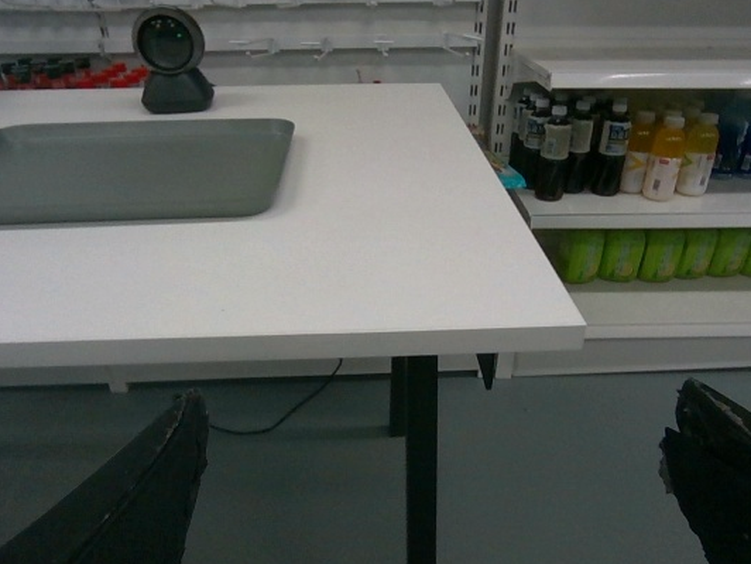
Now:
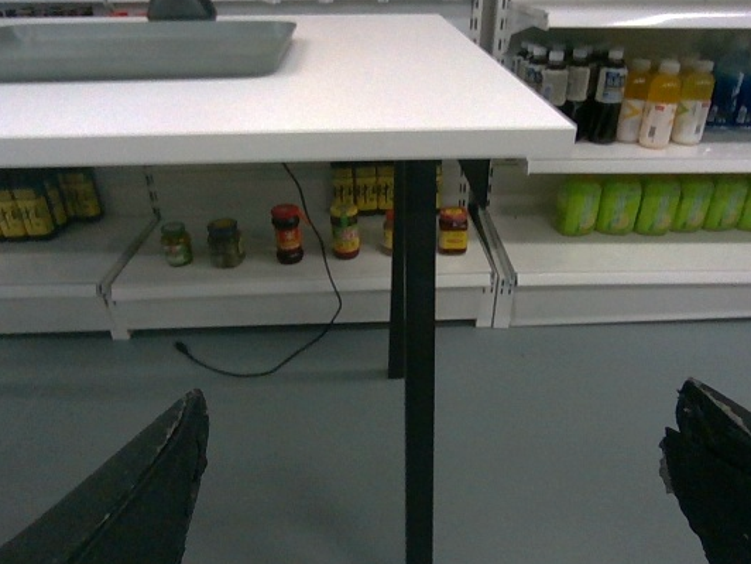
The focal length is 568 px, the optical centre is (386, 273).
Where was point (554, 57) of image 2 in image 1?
[557, 111]
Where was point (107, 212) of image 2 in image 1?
hidden
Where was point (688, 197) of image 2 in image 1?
[692, 245]
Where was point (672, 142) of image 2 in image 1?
[677, 193]
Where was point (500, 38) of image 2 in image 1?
[502, 85]
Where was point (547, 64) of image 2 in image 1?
[549, 117]
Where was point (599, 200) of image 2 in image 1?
[602, 249]
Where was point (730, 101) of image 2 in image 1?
[735, 149]
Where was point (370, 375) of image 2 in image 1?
[371, 432]
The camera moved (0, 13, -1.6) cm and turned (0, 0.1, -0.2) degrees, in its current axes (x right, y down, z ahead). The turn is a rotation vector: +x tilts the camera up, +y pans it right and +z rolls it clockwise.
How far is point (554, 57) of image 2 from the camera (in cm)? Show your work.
Same point in image 1: (557, 111)
Lens distortion: small
Corrected for the turn = (557, 111) rotated by (0, -0.1, 0.2) degrees = (556, 112)
Disparity in y = 112 - 57 = 55 px
Pixels from centre = 112 - 273 = -161 px
Depth = (focal length * move down - pixels from centre * move ahead) / disparity = (568 * 13 - (-161) * (-1.6)) / 55 = (7384 - 257.6) / 55 = 7126.4 / 55 = 129.6 cm
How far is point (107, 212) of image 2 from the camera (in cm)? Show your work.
Same point in image 1: hidden, so can't triangulate
Estimated depth ≈ 168.8 cm
